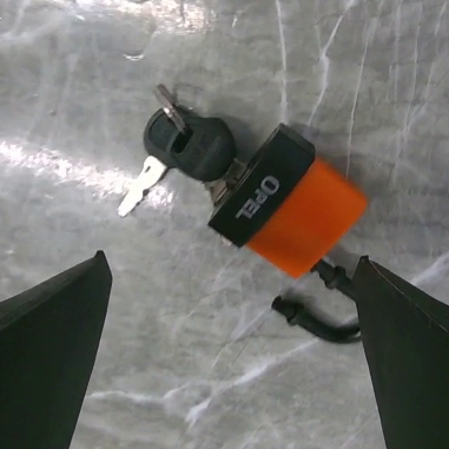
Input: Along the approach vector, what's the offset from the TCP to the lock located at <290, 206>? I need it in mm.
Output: Around 25 millimetres
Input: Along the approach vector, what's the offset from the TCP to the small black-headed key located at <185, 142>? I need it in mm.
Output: Around 48 millimetres
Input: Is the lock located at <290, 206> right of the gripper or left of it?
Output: Right
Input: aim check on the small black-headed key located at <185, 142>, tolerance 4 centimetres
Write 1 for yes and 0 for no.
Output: 1
